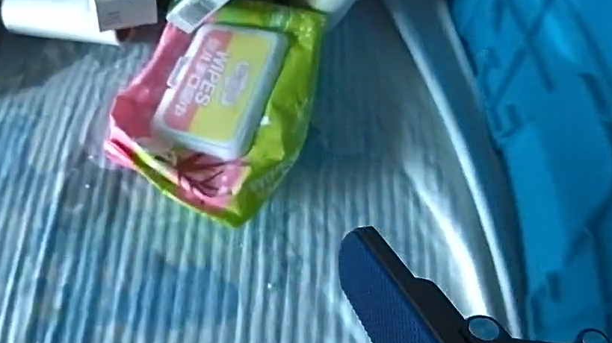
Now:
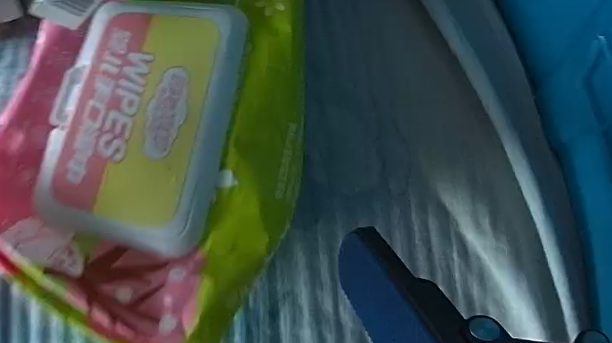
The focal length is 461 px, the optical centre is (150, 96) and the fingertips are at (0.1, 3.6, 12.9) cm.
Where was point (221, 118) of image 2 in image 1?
[265, 89]
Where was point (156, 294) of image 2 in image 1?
[218, 175]
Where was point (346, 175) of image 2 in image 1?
[341, 144]
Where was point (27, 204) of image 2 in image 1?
[146, 128]
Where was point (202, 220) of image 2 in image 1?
[249, 140]
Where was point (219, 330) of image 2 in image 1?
[251, 208]
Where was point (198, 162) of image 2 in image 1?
[250, 110]
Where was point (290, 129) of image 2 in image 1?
[304, 101]
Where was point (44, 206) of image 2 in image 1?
[157, 128]
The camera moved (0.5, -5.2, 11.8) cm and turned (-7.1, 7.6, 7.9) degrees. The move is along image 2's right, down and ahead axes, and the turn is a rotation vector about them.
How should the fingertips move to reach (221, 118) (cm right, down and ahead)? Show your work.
Same point in image 1: (265, 89)
Lens distortion: small
Without the rotation = (265, 89) rotated by (7.1, -7.6, -7.9) degrees = (197, 21)
Parallax in y = 21 − 118 = -97 px
Pixels from centre = 21 − 96 = -75 px
Depth = (focal length × move down − pixels from centre × move ahead) / parallax = (461 × (-5.2) − (-75) × 11.8) / (-97) = (-2397.2 − (-885)) / (-97) = -1512.2 / (-97) = 15.6 cm
Right of the camera = (x − centre x) × depth / focal length = (221 − 150) × 15.6 / 461 = 2.4 cm
Down from the camera = (y − centre y) × depth / focal length = (118 − 96) × 15.6 / 461 = 0.7 cm
From the fingertips = (right, down, depth) − fingertips = (2.4, 0.7, 15.6) − (0.1, 3.6, 12.9) = (2.3, -2.9, 2.7) cm
Between the fingers? no
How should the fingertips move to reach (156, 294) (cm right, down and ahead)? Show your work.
Same point in image 1: (218, 175)
Lens distortion: noticeable, but triangulation still works here
Without the rotation = (218, 175) rotated by (7.1, -7.6, -7.9) degrees = (162, 111)
Parallax in y = 111 − 294 = -183 px
Pixels from centre = 111 − 96 = 15 px
Depth = (focal length × move down − pixels from centre × move ahead) / parallax = (461 × (-5.2) − 15 × 11.8) / (-183) = (-2397.2 − 177) / (-183) = -2574.2 / (-183) = 14.1 cm
Right of the camera ≈ 0.2 cm
Down from the camera ≈ 6.5 cm
From the fingertips = (right, down, depth) − fingertips = (0.2, 6.5, 14.1) − (0.1, 3.6, 12.9) = (0.1, 2.9, 1.2) cm
Between the fingers? no
